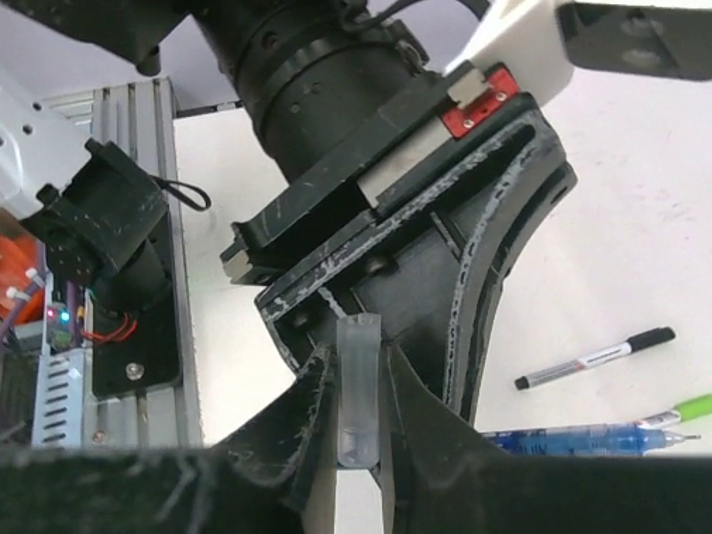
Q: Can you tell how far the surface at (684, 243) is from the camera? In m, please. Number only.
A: 0.504
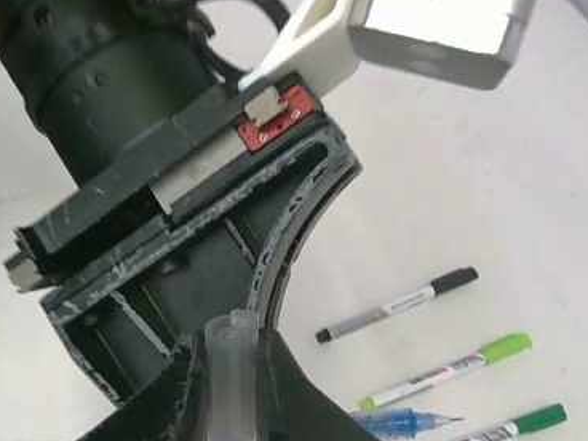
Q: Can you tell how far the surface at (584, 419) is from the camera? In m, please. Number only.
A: 0.447
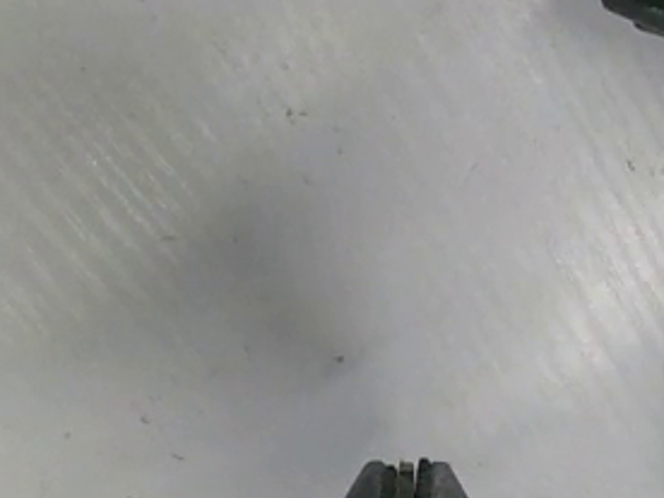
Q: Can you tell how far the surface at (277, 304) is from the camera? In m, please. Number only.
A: 0.168
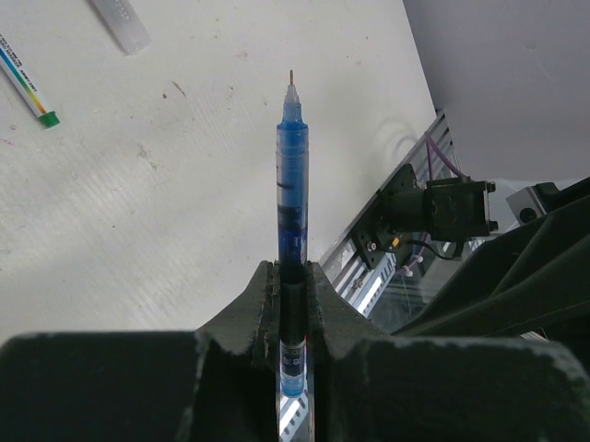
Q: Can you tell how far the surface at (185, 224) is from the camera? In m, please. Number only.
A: 0.308
